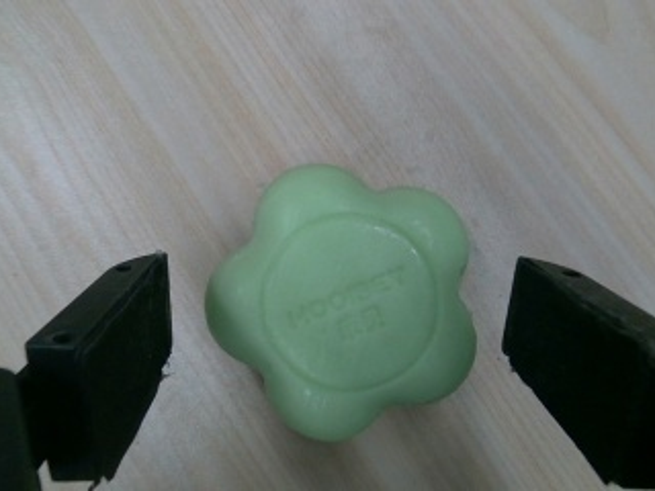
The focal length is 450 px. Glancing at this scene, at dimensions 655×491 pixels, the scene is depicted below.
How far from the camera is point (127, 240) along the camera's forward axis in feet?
0.42

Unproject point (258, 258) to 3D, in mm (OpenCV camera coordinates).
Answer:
(-16, 3, 100)

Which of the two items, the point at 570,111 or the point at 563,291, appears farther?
the point at 570,111

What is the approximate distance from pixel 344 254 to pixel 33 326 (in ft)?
0.32

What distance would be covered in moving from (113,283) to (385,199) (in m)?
0.06

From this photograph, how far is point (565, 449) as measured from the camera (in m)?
0.14

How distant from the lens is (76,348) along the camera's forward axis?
59mm

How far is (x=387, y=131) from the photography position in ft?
0.45

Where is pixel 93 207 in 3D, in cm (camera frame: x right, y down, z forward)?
(-7.0, -1.1, 12.7)

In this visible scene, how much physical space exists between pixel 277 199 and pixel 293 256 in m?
0.01

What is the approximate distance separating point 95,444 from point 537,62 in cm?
15.1

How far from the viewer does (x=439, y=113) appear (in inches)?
5.39

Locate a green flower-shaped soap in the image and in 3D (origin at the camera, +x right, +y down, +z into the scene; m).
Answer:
(342, 299), at (0.003, 0.012, 0.099)

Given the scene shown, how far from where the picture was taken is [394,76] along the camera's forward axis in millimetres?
136

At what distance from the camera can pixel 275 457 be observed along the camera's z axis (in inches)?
5.18

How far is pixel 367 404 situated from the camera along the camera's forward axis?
100 millimetres

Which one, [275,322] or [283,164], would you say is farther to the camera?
[283,164]

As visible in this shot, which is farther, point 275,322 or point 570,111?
point 570,111
